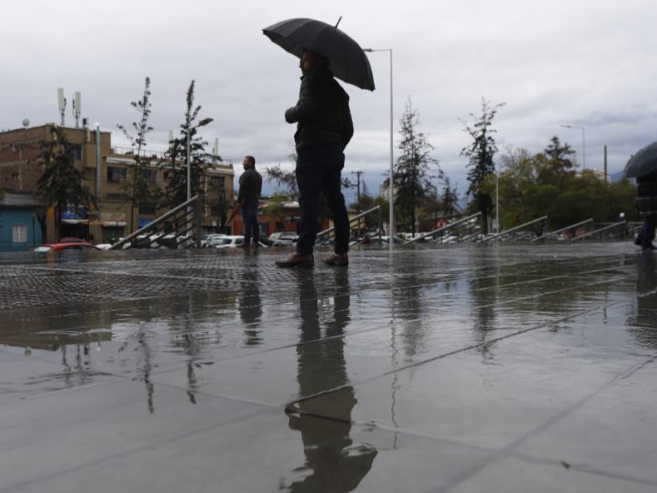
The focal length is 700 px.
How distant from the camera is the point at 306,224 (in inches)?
273

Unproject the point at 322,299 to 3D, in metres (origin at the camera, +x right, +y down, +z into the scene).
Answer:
(-0.04, 0.33, 4.39)

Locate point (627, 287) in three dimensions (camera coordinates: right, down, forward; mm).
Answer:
(2204, 300, 5275)

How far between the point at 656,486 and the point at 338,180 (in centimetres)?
591

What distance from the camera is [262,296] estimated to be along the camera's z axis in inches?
181

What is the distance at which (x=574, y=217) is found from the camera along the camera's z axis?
46.6m

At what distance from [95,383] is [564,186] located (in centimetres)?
5323

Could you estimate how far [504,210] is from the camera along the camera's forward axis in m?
55.1

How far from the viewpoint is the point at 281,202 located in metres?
64.1

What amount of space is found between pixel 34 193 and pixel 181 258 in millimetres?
51385

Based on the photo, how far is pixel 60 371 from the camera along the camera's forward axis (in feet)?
7.48

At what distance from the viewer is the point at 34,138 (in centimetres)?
6715

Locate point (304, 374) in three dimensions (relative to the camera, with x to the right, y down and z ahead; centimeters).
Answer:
(-7, 41, 222)

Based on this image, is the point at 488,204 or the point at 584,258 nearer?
the point at 584,258

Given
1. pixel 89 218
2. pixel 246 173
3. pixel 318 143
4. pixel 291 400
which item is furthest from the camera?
pixel 89 218

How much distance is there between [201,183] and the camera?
43978 millimetres

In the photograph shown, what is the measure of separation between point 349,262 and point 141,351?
19.7 feet

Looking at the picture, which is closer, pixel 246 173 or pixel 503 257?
pixel 503 257

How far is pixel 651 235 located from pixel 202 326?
40.4 ft

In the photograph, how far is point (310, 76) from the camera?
657 cm

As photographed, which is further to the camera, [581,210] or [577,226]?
[581,210]

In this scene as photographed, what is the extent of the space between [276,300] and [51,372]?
2.18 m

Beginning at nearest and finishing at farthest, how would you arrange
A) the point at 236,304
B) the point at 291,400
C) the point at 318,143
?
1. the point at 291,400
2. the point at 236,304
3. the point at 318,143
